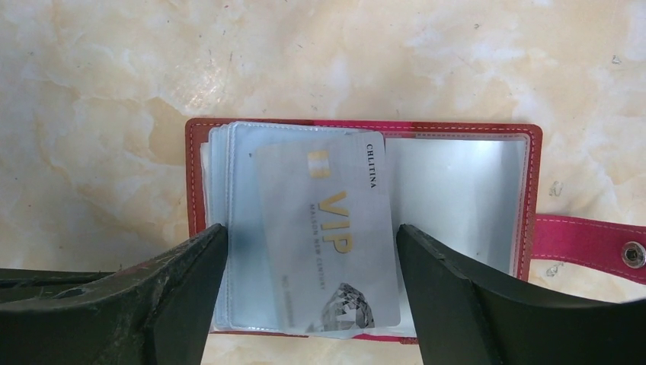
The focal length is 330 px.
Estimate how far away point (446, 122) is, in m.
0.15
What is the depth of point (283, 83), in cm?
15.0
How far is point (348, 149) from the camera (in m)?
0.13
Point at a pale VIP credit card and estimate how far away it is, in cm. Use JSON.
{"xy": [321, 176], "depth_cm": 13.5}
